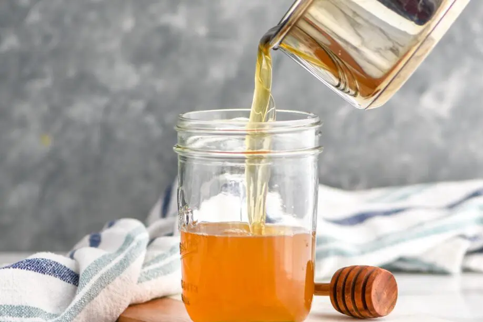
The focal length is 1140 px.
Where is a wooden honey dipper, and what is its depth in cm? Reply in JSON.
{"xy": [361, 291], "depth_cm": 68.4}
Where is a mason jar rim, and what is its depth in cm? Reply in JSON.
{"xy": [242, 124], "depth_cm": 66.1}
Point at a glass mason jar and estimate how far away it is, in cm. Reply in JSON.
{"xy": [223, 214], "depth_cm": 67.1}
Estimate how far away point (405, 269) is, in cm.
89.9
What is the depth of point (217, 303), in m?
0.652
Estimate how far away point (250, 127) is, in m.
0.652
